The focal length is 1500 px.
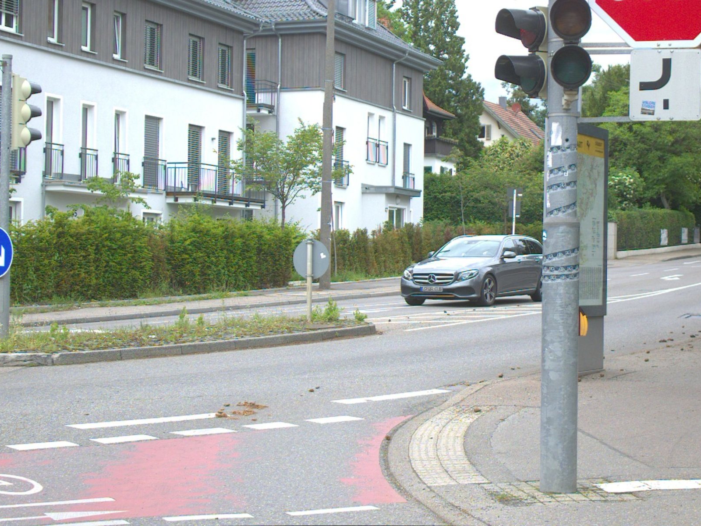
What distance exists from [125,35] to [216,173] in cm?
698

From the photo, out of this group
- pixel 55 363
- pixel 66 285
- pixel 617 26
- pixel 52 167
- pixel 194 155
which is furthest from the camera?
pixel 194 155

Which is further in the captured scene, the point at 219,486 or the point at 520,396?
the point at 520,396

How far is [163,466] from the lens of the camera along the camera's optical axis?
33.0 ft

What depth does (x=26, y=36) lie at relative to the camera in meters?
41.2

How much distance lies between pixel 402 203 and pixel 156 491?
54.1 meters

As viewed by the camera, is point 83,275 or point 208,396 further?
point 83,275

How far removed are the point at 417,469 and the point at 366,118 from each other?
5207cm

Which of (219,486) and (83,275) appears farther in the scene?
(83,275)

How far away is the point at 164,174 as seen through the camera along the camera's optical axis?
48284 mm

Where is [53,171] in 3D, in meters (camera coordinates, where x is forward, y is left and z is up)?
(42.34, 8.40, 2.56)

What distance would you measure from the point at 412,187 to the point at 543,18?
177ft

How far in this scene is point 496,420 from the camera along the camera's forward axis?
41.6 ft

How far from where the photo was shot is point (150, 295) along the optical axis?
114 ft

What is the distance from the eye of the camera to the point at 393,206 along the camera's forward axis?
2469 inches

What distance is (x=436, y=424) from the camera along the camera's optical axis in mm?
12523

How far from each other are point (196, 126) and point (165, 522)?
139 ft

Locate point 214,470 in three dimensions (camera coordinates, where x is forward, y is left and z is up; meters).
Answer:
(9.82, 0.89, -1.35)

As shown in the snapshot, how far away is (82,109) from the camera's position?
43.6 meters

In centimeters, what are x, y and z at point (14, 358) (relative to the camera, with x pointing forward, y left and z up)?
(1662, 373, -106)

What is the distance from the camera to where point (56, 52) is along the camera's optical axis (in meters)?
42.4

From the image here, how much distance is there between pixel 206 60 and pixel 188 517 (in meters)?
43.7

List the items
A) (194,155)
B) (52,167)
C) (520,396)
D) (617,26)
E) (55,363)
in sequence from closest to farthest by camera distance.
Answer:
1. (617,26)
2. (520,396)
3. (55,363)
4. (52,167)
5. (194,155)
